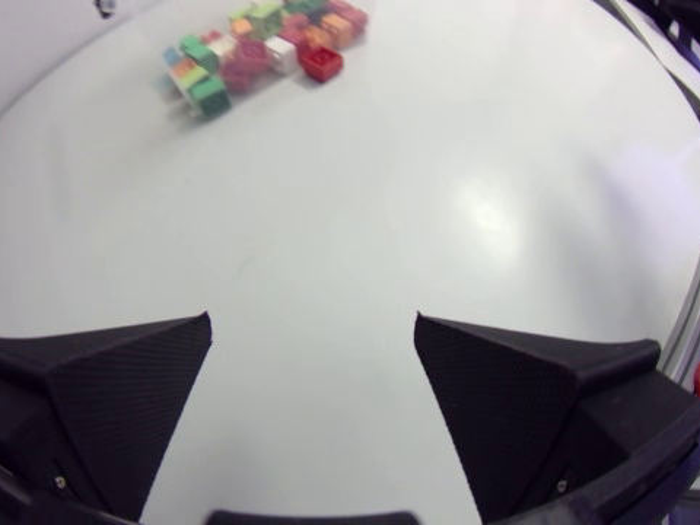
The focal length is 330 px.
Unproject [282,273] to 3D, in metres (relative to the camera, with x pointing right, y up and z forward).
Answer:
(-0.051, -0.009, 0.248)

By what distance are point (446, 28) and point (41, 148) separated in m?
0.598

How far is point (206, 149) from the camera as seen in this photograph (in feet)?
0.930

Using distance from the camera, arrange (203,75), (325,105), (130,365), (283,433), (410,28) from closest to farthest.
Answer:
(130,365) < (283,433) < (203,75) < (325,105) < (410,28)

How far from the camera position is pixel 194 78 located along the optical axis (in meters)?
0.244

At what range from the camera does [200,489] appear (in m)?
0.190

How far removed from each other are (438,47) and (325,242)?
298 millimetres

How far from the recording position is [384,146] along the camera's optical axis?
287mm

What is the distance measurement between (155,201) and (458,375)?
29.0 cm

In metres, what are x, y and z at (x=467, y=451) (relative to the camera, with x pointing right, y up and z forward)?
(0.033, -0.051, 0.075)

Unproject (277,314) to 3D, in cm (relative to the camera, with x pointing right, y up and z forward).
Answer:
(-5.3, -3.9, 23.8)

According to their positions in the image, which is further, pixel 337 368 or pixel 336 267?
pixel 336 267

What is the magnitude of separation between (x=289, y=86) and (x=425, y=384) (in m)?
0.310

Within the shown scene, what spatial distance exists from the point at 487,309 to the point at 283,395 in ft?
0.545

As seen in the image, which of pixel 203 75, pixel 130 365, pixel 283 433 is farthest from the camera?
pixel 203 75

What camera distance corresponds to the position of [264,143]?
28.6 centimetres

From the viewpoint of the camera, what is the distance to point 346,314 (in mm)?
240

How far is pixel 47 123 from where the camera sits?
0.998 feet

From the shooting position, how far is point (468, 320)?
240 millimetres

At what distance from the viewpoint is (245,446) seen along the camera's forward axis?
0.673 ft

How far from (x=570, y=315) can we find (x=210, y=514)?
0.334 metres

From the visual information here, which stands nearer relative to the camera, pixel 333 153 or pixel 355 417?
pixel 355 417

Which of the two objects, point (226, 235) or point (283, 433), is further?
point (226, 235)
